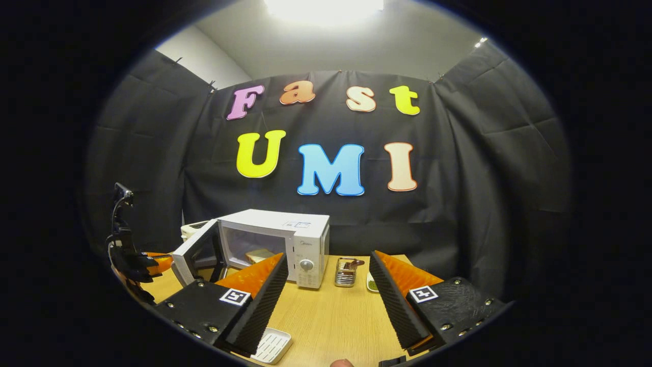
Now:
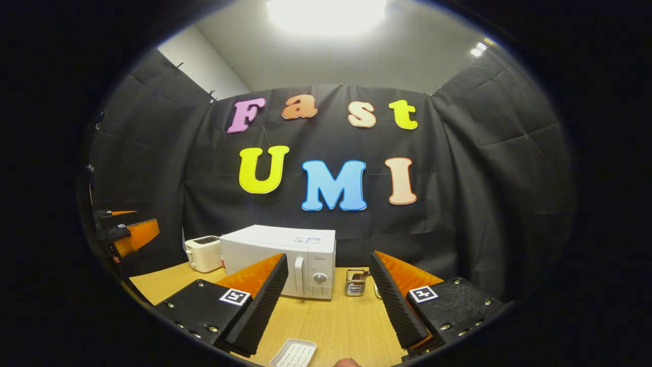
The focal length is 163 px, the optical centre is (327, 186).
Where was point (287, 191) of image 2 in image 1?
[283, 175]
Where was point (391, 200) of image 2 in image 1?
[390, 186]
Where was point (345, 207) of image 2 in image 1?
[341, 192]
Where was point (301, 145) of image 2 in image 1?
[298, 129]
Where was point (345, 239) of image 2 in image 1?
[340, 225]
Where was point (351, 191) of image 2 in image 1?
[348, 175]
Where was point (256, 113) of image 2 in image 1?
[255, 100]
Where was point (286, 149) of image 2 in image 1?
[283, 133]
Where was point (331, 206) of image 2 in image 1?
[327, 190]
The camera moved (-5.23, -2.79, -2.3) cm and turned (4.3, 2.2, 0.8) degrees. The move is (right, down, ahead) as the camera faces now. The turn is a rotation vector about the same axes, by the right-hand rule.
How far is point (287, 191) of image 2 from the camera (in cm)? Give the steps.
Match in image 1: (283, 175)
Lens distortion: small
With the camera's turn undone = (283, 175) rotated by (-4.3, -2.2, -0.8) degrees = (276, 188)
Disparity in x = 276 - 287 = -11 px
Pixels from centre = 276 - 327 = -51 px
Depth = (focal length * move right - pixels from centre * move ahead) / disparity = (163 * (-5.23) - (-51) * (-2.3)) / (-11) = (-852.49 - 117.3) / (-11) = -969.79 / (-11) = 88.2 cm
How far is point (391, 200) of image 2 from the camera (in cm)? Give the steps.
Match in image 1: (390, 186)
Lens distortion: small
With the camera's turn undone = (390, 186) rotated by (-4.3, -2.2, -0.8) degrees = (383, 197)
Disparity in x = 383 - 391 = -8 px, too small to triangulate
Depth ≈ 83.5 cm
